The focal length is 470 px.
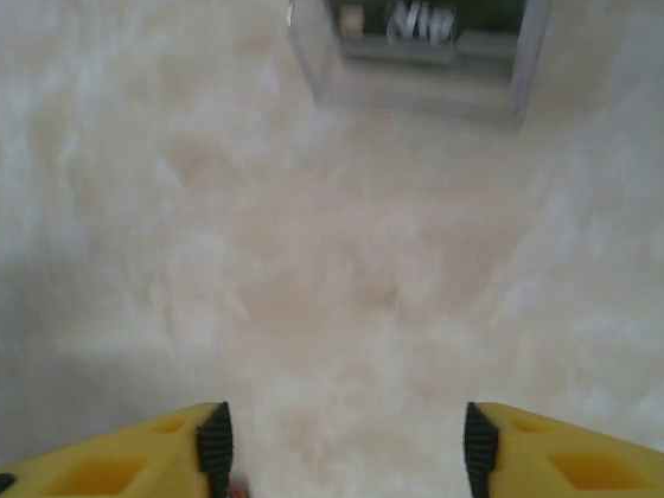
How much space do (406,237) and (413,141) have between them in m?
0.048

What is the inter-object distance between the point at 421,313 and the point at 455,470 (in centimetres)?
7.2

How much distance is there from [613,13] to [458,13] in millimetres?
75

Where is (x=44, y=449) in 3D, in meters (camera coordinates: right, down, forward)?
(-0.188, 0.132, 0.308)

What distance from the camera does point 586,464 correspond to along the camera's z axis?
69mm

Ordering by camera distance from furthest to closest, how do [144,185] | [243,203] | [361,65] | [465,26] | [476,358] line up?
[144,185] → [243,203] → [361,65] → [476,358] → [465,26]

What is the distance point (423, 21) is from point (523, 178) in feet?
0.266

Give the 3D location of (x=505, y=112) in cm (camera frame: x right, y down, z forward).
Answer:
(8.1, -6.4, 21.3)

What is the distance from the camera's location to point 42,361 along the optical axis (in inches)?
12.43

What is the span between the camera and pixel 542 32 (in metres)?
0.210

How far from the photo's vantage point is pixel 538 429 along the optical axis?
2.97 inches

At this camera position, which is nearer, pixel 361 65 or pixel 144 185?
pixel 361 65

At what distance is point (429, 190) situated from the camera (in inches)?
8.82

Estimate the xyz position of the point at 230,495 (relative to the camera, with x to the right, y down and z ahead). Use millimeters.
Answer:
(-53, 129, 244)

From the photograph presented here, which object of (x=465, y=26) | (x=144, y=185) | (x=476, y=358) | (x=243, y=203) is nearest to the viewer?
(x=465, y=26)

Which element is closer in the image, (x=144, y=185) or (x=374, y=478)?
(x=374, y=478)

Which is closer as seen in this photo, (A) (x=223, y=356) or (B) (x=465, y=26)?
(B) (x=465, y=26)

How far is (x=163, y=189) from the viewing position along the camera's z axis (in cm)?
28.8

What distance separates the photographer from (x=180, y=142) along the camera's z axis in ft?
0.937

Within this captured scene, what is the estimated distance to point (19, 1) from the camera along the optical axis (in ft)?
1.171

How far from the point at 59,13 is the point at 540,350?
15.09 inches

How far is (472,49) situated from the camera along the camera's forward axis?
0.198 m

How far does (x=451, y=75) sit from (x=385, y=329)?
127mm
